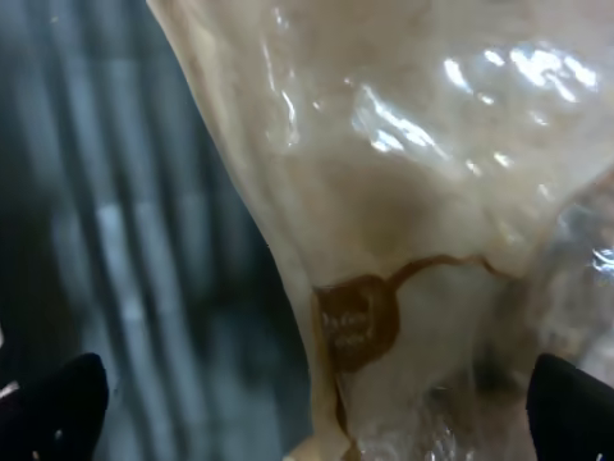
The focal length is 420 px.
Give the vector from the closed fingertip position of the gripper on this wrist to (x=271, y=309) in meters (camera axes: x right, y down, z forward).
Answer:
(-0.011, -0.011, 0.029)

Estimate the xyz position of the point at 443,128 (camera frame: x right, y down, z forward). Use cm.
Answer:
(3.6, -2.7, 11.1)

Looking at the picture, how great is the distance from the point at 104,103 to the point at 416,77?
0.083 metres

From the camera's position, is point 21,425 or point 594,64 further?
point 594,64

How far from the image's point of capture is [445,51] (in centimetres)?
10.8

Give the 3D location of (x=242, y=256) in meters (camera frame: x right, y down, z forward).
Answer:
(-0.019, 0.008, 0.120)

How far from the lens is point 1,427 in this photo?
6.5 cm

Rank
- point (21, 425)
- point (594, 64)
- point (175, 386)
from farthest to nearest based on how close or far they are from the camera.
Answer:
1. point (175, 386)
2. point (594, 64)
3. point (21, 425)

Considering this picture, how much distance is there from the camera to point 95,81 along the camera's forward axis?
0.109 meters

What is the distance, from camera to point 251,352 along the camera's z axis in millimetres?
127

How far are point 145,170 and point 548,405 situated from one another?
0.361ft

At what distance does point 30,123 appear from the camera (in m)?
0.109

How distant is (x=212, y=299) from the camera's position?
12.3 cm

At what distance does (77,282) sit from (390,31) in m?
0.111

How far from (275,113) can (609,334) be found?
0.108 meters

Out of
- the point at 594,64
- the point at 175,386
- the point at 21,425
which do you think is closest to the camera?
the point at 21,425

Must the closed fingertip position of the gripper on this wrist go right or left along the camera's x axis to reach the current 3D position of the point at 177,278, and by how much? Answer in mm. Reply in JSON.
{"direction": "left", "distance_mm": 38}

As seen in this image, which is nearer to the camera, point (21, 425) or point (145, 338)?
point (21, 425)

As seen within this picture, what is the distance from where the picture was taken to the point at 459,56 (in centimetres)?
10.8

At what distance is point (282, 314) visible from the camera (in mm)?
125

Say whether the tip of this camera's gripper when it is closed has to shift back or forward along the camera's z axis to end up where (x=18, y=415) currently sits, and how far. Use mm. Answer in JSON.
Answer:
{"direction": "back", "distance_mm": 26}

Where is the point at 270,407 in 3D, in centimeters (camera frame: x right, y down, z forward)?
(-1.2, 5.6, 13.1)

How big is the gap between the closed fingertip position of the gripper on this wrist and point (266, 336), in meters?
0.033

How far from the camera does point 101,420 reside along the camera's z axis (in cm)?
9.4

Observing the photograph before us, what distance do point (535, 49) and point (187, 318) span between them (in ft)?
0.398

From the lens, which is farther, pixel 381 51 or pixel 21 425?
pixel 381 51
